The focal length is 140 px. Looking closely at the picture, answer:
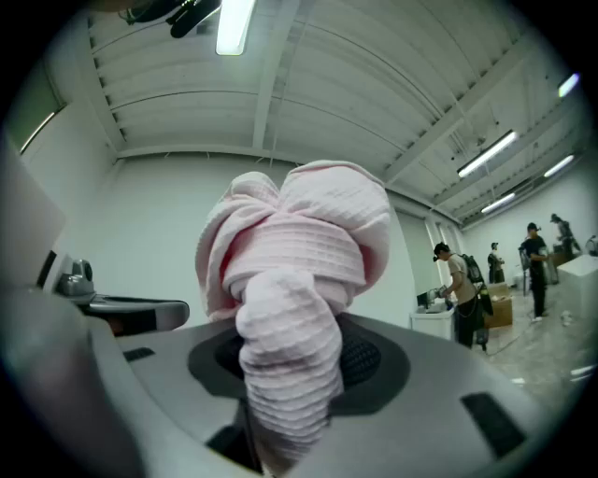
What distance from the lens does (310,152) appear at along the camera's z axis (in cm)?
144.6

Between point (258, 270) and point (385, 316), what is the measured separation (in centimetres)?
170.2

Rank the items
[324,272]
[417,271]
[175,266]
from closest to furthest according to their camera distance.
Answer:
[324,272] < [175,266] < [417,271]

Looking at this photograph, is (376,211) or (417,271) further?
(417,271)

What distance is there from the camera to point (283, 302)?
0.070 m

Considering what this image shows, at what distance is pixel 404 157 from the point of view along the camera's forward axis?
143.2cm

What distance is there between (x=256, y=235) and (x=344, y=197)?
73 mm

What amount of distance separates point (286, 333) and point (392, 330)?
5.7 centimetres

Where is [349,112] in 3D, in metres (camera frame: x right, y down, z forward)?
(0.474, -1.207, 1.042)

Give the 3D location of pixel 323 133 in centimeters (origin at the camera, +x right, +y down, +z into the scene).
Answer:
(24.6, -110.4, 128.0)

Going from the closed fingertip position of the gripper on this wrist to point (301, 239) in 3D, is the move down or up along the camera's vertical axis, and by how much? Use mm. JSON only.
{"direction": "up", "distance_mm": 52}

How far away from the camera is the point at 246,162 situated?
136.9cm

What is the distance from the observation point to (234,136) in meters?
1.192

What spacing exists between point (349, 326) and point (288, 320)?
0.132ft

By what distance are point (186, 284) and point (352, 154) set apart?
214.5 centimetres

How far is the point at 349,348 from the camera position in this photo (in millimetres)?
72

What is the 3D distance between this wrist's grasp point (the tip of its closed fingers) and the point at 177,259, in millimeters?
1247

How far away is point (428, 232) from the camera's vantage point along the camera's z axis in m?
2.391

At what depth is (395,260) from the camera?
5.093ft

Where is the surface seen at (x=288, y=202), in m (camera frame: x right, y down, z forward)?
(-0.010, -0.029, 0.112)

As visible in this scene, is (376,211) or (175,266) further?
(175,266)

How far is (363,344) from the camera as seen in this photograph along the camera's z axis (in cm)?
6.4

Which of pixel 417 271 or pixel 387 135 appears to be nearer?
pixel 387 135

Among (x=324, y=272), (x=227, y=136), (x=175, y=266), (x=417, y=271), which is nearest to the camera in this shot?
(x=324, y=272)

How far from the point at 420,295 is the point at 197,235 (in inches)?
105.67

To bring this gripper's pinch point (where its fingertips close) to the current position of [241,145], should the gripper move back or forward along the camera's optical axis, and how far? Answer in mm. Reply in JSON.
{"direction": "forward", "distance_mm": 1082}

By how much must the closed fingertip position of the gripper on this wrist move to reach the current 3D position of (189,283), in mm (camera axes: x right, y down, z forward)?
(-834, 289, 768)
